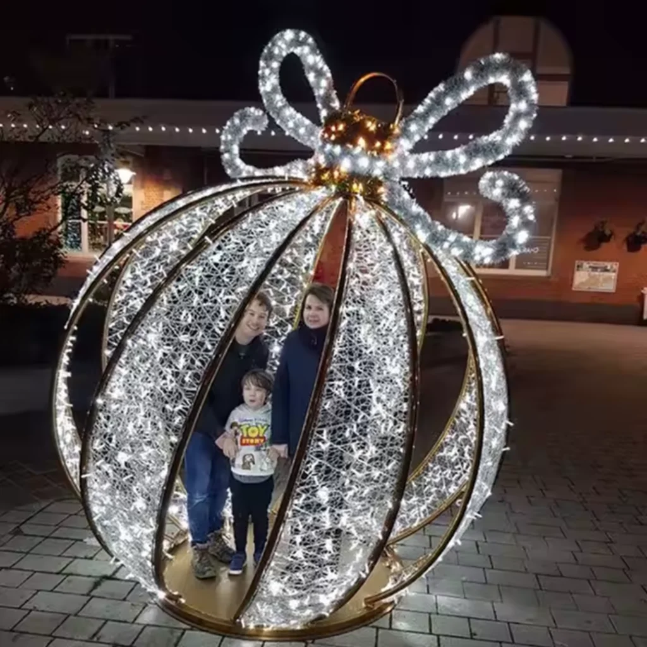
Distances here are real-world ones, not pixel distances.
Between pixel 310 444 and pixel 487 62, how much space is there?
1.71 meters

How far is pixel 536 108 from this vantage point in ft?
8.77

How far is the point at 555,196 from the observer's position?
1358 centimetres

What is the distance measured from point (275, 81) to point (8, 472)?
350 cm

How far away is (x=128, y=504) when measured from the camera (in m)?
2.89

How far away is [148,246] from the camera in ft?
10.9

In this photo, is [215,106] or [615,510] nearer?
[615,510]

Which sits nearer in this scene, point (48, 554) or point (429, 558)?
point (429, 558)

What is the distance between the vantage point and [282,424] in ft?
10.1

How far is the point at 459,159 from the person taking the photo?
282cm

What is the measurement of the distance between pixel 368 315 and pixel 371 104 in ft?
26.3

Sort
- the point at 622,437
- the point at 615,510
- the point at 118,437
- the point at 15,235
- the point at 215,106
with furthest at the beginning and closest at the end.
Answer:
the point at 215,106 > the point at 15,235 > the point at 622,437 > the point at 615,510 > the point at 118,437

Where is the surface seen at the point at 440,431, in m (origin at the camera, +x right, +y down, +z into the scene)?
(1.12, 1.03, 6.30)

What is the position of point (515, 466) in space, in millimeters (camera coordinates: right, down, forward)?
(1594, 1190, 5461)

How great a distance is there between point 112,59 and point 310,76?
453 inches

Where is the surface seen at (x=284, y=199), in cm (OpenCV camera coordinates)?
(-17, -56, 296)

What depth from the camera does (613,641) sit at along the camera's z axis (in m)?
3.12

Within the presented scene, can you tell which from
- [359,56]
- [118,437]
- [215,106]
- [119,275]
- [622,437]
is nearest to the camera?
[118,437]

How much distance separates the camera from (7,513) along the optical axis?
13.6 feet

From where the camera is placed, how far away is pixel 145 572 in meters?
2.99

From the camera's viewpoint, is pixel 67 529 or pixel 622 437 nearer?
pixel 67 529

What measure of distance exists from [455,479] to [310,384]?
3.61ft

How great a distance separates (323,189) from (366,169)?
0.70 feet
